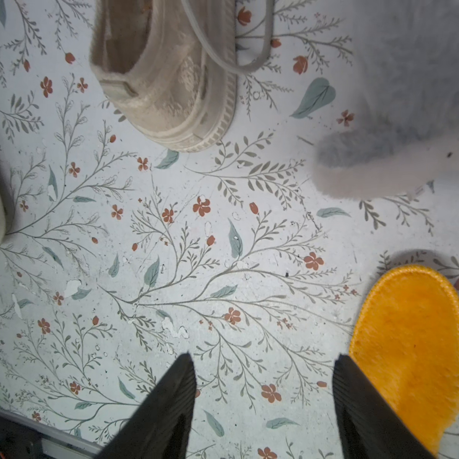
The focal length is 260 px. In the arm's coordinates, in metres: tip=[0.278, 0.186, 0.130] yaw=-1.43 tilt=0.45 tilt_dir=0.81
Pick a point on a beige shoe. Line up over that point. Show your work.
Beige shoe: pixel (163, 65)
Spot straight below the gripper: (308, 274)
Offset right in the image ≈ -0.071 m
Offset up in the image ≈ 0.125 m
Image right, in the arm's axes = (cos(yaw), sin(yaw)) = (cos(-1.43), sin(-1.43)) = (0.140, -0.990)
Image up, in the arm's axes = (-sin(yaw), cos(yaw)) = (0.990, 0.140)
Move = offset right * image right + offset up * image up = -0.071 * (0.140, -0.990) + 0.125 * (0.990, 0.140) = (0.114, 0.088) m
Goal = tip + move = (0.278, 0.186) + (0.114, 0.088) = (0.392, 0.274) m
Length of the move = sqrt(0.114^2 + 0.088^2) = 0.144 m
Lined up before the move (within 0.02 m)? 0.144 >= 0.02, so no
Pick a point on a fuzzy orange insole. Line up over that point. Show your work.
Fuzzy orange insole: pixel (410, 345)
Spot straight below the gripper: (308, 274)
Offset right in the image ≈ 0.076 m
Offset up in the image ≈ -0.040 m
Image right, in the arm's axes = (cos(yaw), sin(yaw)) = (cos(-1.43), sin(-1.43)) = (0.140, -0.990)
Image up, in the arm's axes = (-sin(yaw), cos(yaw)) = (0.990, 0.140)
Move = offset right * image right + offset up * image up = 0.076 * (0.140, -0.990) + (-0.040) * (0.990, 0.140) = (-0.029, -0.081) m
Goal = tip + move = (0.278, 0.186) + (-0.029, -0.081) = (0.249, 0.105) m
Length of the move = sqrt((-0.029)^2 + (-0.081)^2) = 0.086 m
Lined up before the move (within 0.02 m)? 0.086 >= 0.02, so no
